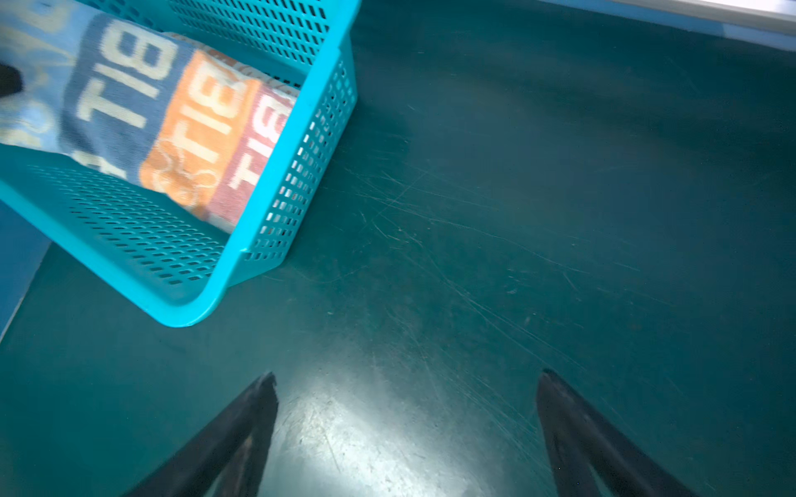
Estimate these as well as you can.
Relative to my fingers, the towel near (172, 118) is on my left.
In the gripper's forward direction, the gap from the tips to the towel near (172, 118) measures 8.3 inches.
